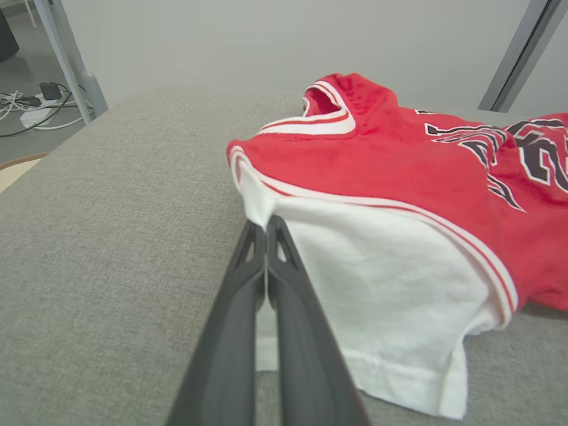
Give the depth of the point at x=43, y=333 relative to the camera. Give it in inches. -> About 6.0 inches from the camera.
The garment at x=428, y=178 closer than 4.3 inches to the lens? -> No.
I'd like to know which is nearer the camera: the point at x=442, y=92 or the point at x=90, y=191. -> Pretty sure it's the point at x=90, y=191.
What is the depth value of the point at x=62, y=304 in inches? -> I'd say 6.5 inches.
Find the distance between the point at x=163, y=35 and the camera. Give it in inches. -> I'd say 24.9 inches.
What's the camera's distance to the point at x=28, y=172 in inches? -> 10.7 inches, roughly.
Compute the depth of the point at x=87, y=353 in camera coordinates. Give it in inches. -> Roughly 5.8 inches.
